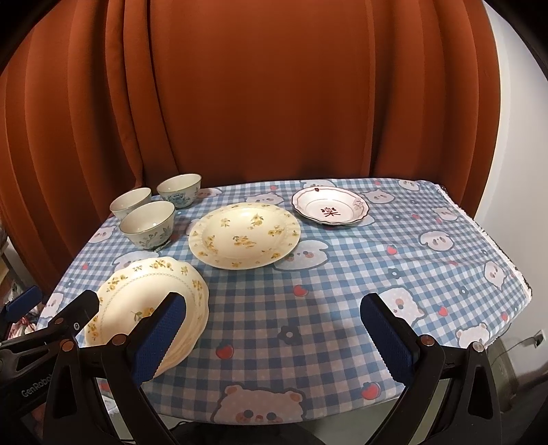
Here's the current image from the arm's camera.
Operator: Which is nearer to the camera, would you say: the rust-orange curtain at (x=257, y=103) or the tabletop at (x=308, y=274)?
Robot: The tabletop
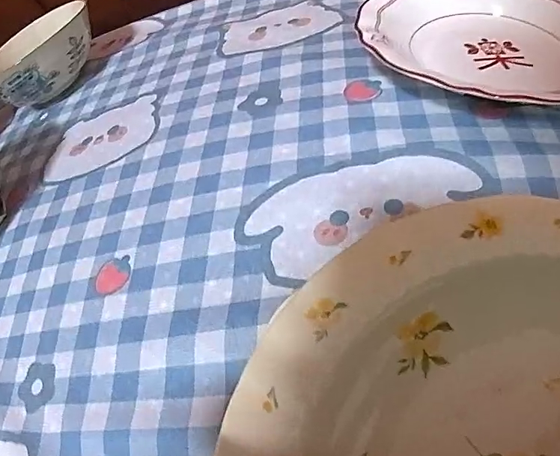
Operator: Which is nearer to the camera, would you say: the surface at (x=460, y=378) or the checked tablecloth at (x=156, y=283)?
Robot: The surface at (x=460, y=378)
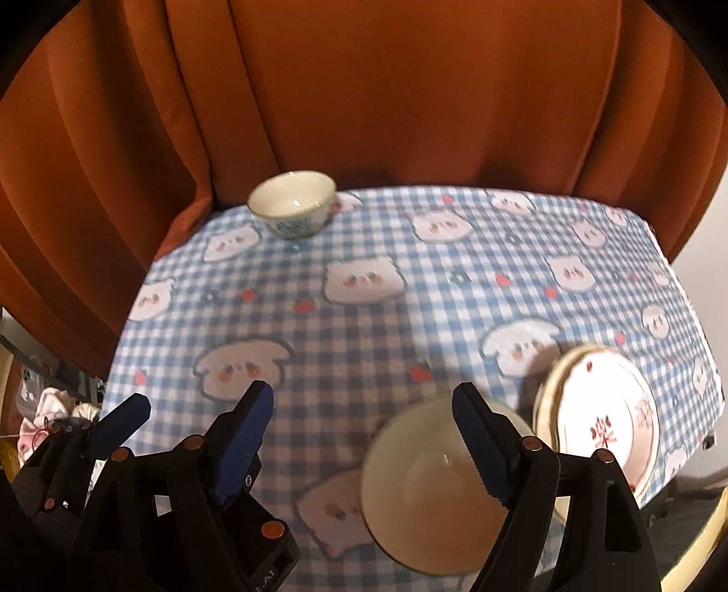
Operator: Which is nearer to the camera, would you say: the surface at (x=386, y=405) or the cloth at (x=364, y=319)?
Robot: The surface at (x=386, y=405)
